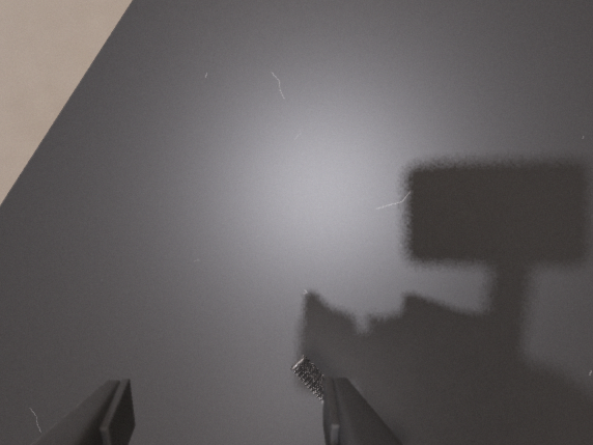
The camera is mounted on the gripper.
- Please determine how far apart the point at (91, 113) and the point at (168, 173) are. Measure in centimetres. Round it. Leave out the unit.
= 5
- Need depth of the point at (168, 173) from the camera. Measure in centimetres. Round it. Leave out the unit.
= 25
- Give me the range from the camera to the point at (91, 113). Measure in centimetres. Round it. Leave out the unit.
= 26
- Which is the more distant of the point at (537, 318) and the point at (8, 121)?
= point at (8, 121)
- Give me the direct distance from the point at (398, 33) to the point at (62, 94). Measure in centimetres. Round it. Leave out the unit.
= 48
